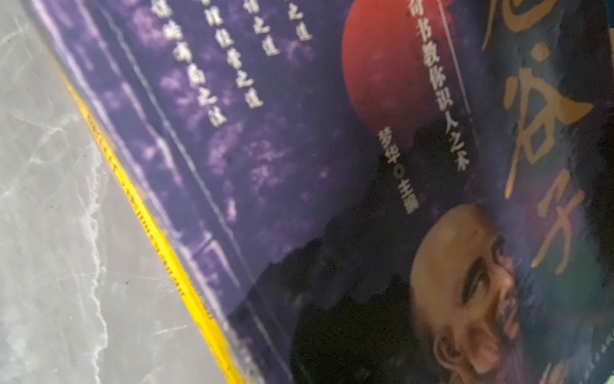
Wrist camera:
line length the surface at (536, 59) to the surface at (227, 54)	9 centimeters
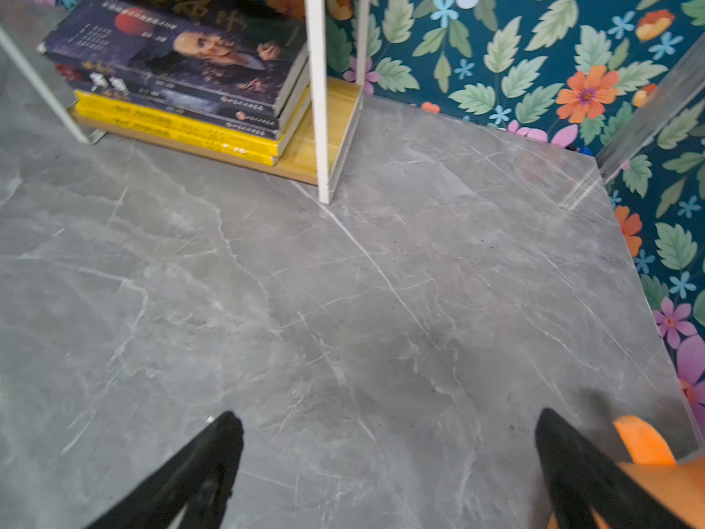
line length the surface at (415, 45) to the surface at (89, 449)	57 centimeters
